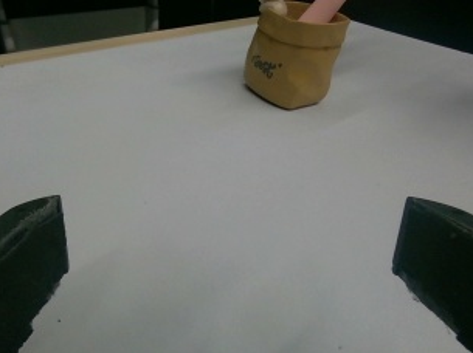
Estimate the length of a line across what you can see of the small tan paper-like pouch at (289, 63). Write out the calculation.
Actual span ≈ 7.2 cm
Endpoints: (277, 104), (303, 21)
Span in pixels = sqrt((303 - 277)^2 + (104 - 21)^2) = 87 px
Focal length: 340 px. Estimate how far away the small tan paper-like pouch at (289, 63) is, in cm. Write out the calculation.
Depth = focal length * actual span / span in pixels = 340 * 7.2 / 87 = 28.1 cm
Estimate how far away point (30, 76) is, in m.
0.325
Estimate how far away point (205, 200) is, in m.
0.212
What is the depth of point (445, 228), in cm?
6.7
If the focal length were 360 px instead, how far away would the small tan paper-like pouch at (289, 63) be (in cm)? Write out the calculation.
Depth = focal length * actual span / span in pixels = 360 * 7.2 / 87 = 29.8 cm
